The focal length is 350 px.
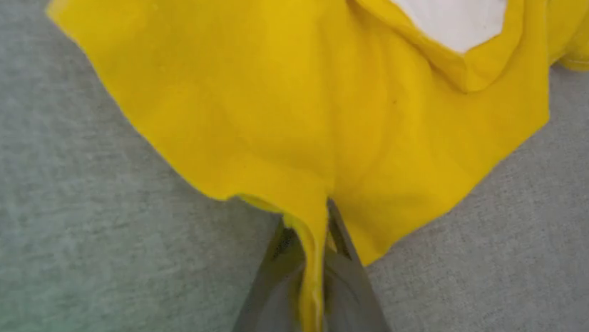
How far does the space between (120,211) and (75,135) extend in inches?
0.70

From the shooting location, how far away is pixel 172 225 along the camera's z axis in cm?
7.8

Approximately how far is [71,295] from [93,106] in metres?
0.04

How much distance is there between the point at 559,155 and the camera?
0.454 ft

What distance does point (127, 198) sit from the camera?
0.08 metres

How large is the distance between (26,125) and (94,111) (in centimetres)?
1.2

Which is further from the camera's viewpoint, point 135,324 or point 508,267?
point 508,267

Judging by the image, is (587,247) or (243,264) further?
(587,247)

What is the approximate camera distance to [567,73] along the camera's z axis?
0.503 ft

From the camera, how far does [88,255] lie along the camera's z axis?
72mm

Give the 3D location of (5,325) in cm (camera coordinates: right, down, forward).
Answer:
(-5.2, 2.9, 6.6)

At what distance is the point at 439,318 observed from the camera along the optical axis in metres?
0.10

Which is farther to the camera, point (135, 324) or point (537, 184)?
point (537, 184)

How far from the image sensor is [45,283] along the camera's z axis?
69 millimetres

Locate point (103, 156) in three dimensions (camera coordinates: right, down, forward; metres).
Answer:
(-0.039, -0.002, 0.075)

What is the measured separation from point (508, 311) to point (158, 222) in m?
0.11

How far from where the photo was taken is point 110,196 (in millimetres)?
74

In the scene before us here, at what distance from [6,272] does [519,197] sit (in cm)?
14.8

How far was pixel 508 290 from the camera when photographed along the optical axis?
4.48 inches

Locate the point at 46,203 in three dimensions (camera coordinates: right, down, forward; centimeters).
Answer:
(-4.7, 0.7, 7.1)
